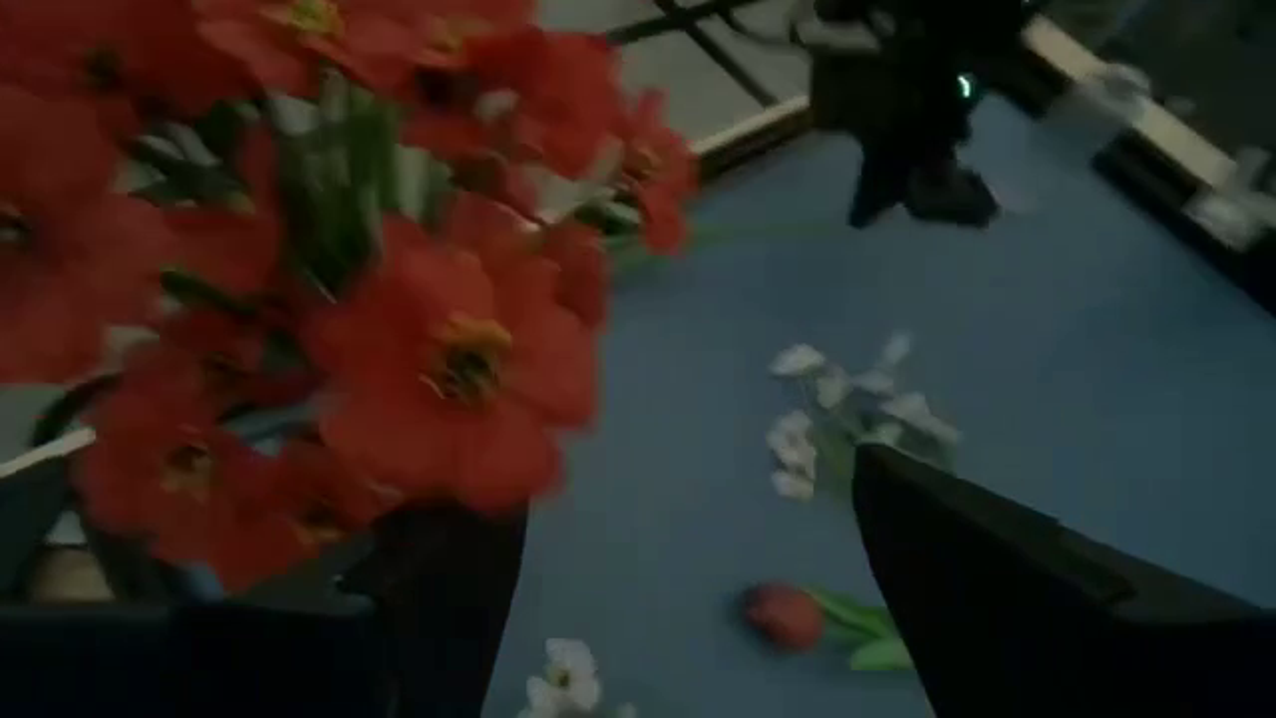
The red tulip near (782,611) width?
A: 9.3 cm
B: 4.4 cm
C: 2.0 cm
B
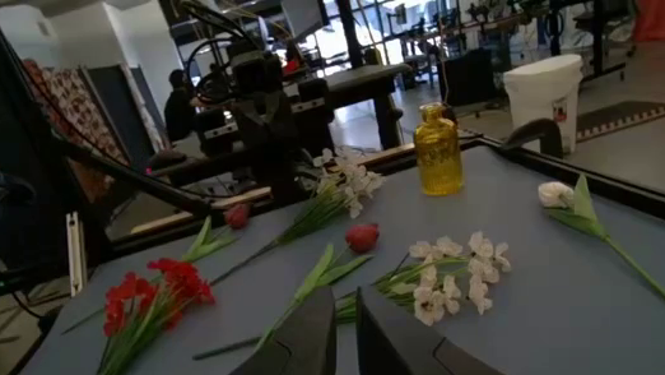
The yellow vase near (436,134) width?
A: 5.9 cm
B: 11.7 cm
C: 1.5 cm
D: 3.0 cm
A
